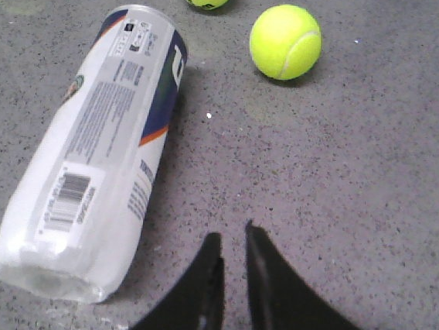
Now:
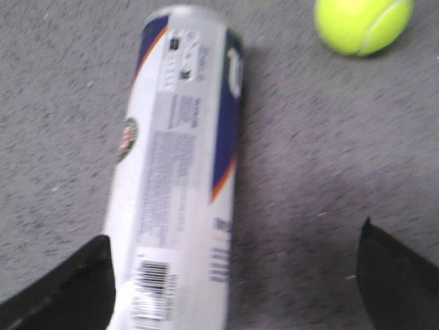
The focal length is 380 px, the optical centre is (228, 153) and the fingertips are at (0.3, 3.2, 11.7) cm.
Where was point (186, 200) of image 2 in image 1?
[118, 135]
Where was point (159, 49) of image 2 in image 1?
[115, 29]
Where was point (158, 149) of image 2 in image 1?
[99, 94]
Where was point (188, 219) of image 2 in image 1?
[116, 149]
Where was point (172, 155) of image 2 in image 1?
[111, 100]
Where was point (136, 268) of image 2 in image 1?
[59, 177]
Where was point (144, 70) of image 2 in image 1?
[100, 43]
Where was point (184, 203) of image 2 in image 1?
[115, 136]
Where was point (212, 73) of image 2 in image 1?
[158, 54]
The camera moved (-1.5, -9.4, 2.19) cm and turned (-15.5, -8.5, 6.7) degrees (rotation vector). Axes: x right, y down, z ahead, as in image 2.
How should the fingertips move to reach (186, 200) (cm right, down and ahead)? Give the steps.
In image 1: (118, 135)
Lens distortion: small
Without the rotation = (118, 135) rotated by (15.5, 8.5, -6.7) degrees = (166, 41)
Shift in y = 41 - 200 = -159 px
Pixels from centre = 41 - 153 = -112 px
Depth = (focal length * move down - pixels from centre * move ahead) / shift = (380 * (-9.4) - (-112) * 2.19) / (-159) = (-3572 - (-245.28)) / (-159) = -3326.72 / (-159) = 20.9 cm
Right of the camera = (x - centre x) * depth / focal length = (186 - 228) * 20.9 / 380 = -2.3 cm
Down from the camera = (y - centre y) * depth / focal length = (200 - 153) * 20.9 / 380 = 2.6 cm
From the fingertips = (right, down, depth) - fingertips = (-2.3, 2.6, 20.9) - (0.3, 3.2, 11.7) = (-2.6, -0.6, 9.2) cm
Between the fingers? no
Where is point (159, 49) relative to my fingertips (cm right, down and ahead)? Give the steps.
In image 1: (115, 29)
Lens distortion: small
Without the rotation = (115, 29) rotated by (15.5, 8.5, -6.7) degrees = (143, -78)
Shift in y = -78 - 49 = -127 px
Pixels from centre = -78 - 153 = -231 px
Depth = (focal length * move down - pixels from centre * move ahead) / shift = (380 * (-9.4) - (-231) * 2.19) / (-127) = (-3572 - (-505.89)) / (-127) = -3066.11 / (-127) = 24.1 cm
Right of the camera = (x - centre x) * depth / focal length = (159 - 228) * 24.1 / 380 = -4.4 cm
Down from the camera = (y - centre y) * depth / focal length = (49 - 153) * 24.1 / 380 = -6.6 cm
From the fingertips = (right, down, depth) - fingertips = (-4.4, -6.6, 24.1) - (0.3, 3.2, 11.7) = (-4.7, -9.8, 12.4) cm
Between the fingers? no
